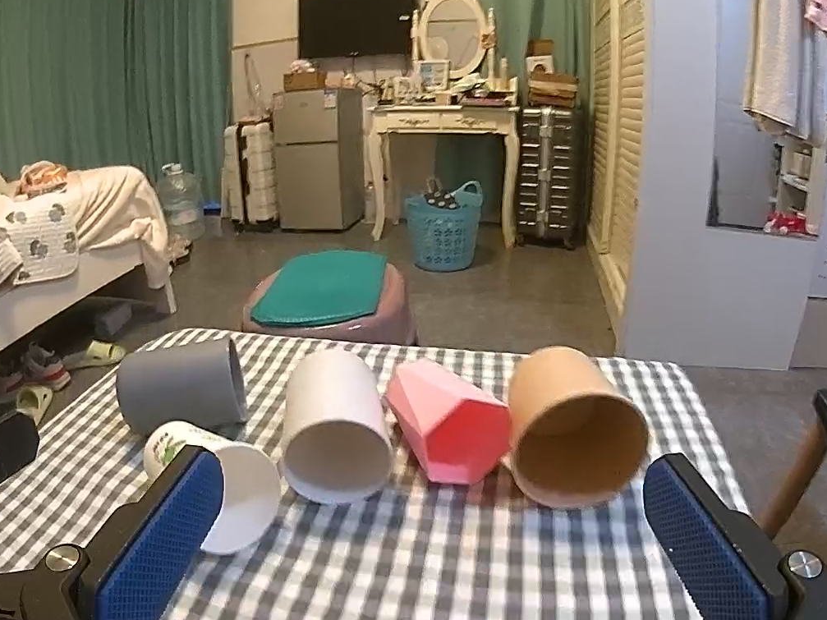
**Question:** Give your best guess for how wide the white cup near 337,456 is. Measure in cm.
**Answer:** 6.5 cm

